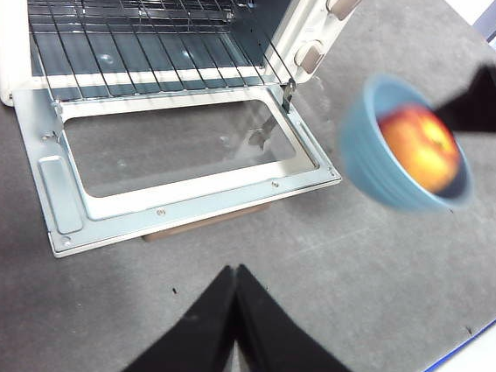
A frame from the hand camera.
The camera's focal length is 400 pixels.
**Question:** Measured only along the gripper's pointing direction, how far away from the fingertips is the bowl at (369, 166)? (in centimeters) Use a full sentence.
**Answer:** Measured along the approach axis, the fingertips are short of the bowl at (369, 166) by 21.0 cm.

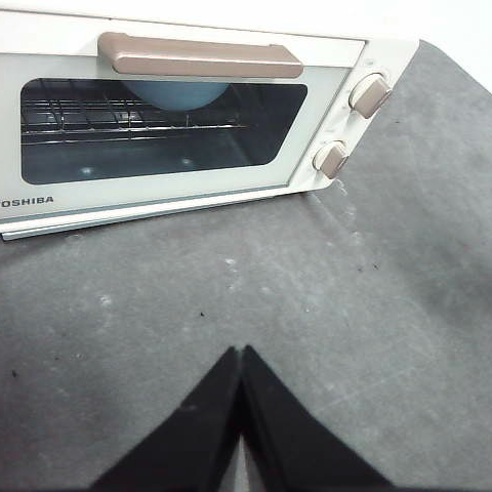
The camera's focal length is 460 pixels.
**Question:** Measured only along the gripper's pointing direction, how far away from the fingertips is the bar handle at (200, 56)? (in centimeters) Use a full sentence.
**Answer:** Measured along the approach axis, the fingertips are short of the bar handle at (200, 56) by 19.8 cm.

